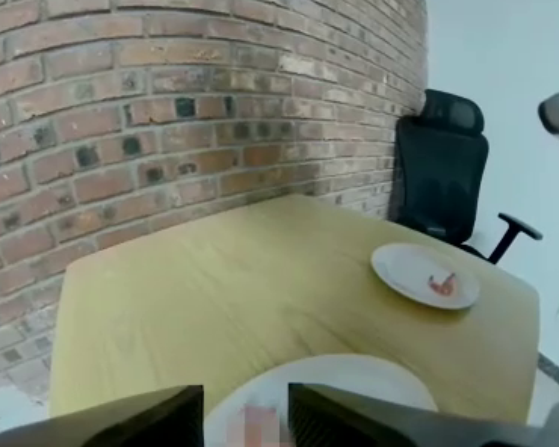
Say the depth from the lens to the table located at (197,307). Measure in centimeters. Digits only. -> 23.9
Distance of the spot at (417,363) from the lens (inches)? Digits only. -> 6.8
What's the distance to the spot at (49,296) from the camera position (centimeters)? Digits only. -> 31.4
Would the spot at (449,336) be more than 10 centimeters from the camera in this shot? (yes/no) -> yes
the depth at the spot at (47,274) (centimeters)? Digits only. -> 30.9
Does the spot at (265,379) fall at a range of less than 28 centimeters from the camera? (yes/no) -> yes
